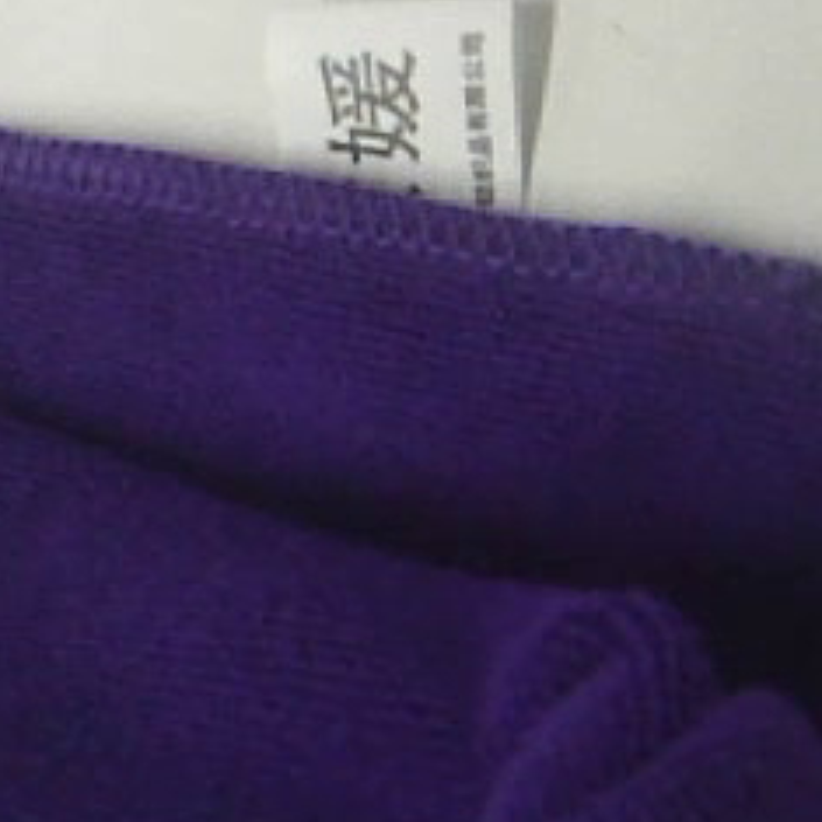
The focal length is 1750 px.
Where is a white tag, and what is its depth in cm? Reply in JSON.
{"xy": [414, 96], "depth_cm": 15.4}
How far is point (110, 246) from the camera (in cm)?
15.8
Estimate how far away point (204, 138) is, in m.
0.161
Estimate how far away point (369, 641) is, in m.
0.140
